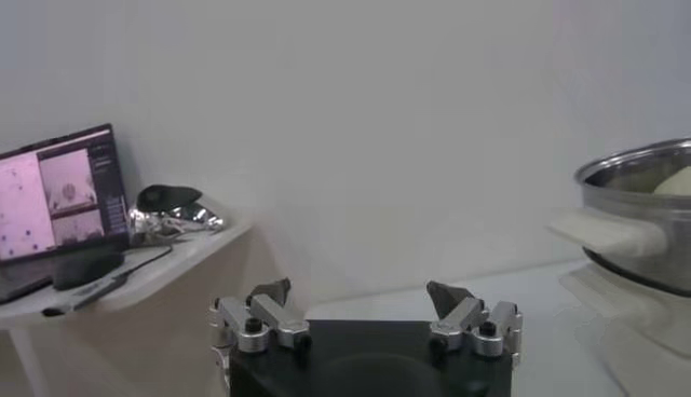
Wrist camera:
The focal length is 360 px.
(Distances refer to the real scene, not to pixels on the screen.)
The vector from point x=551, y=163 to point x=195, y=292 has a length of 77.2 centimeters.
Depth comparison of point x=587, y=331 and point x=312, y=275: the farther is point x=312, y=275.
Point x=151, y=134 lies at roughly 75.9 centimeters from the camera.
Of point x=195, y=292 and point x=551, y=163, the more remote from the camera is point x=195, y=292.
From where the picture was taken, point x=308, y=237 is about 73.5 centimeters away.
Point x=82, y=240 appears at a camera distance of 77.3 centimeters.
